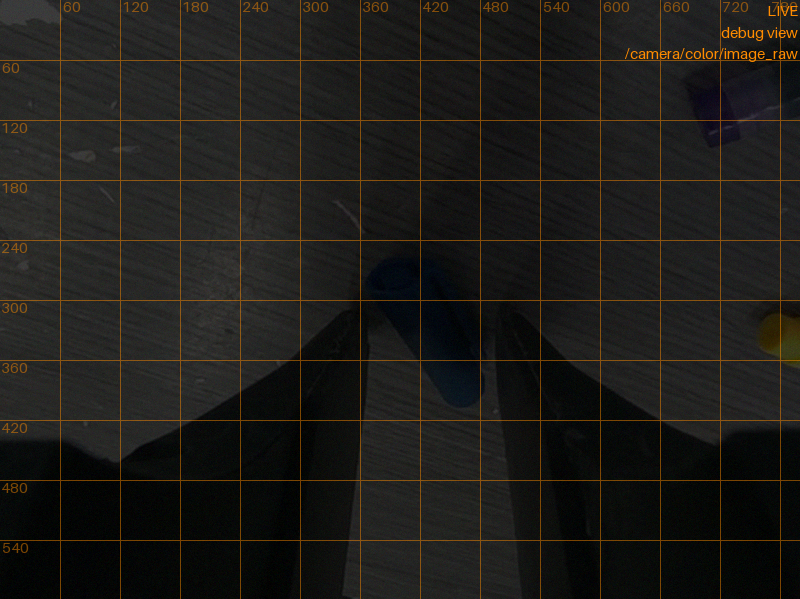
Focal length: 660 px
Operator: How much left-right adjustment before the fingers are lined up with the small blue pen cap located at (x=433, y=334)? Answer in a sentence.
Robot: Measured sideways from the fingers, the position of the small blue pen cap located at (x=433, y=334) is 0.2 centimetres to the right.
